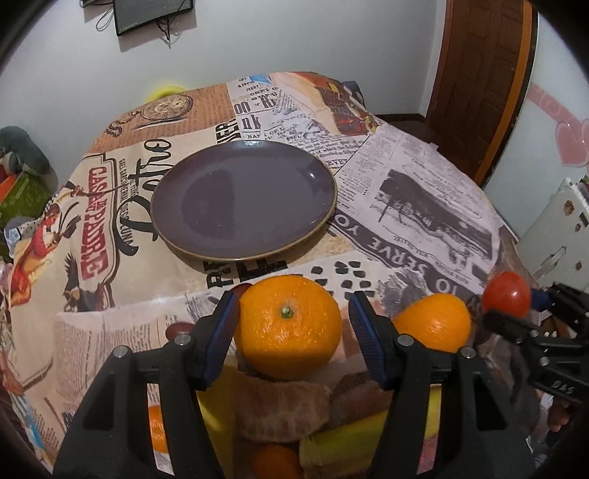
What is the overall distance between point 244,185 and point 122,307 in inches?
7.03

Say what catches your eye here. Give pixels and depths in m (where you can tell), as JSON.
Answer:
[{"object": "empty purple plate", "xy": [243, 199], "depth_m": 0.228}, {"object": "door", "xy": [482, 70]}]

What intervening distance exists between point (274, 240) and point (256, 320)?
8.3 centimetres

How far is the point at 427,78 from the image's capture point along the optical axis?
55.23 inches

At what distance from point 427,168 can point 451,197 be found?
0.06 metres

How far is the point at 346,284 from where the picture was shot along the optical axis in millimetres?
177

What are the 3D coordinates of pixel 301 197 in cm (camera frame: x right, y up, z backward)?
(0.6, 4.0, -22.7)

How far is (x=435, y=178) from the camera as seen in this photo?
0.27 meters

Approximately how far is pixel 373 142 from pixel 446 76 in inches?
74.78

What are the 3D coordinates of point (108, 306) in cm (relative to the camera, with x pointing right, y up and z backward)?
(-17.3, -6.4, -14.9)

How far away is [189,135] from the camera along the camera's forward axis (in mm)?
350

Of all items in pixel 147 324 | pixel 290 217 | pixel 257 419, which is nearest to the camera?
pixel 257 419

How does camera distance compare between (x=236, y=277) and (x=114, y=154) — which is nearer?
(x=236, y=277)

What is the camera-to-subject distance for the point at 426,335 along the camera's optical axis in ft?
0.36

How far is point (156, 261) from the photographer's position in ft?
0.59

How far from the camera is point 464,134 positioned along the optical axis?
1.35m

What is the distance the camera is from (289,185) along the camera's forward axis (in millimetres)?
241

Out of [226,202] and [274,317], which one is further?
[226,202]
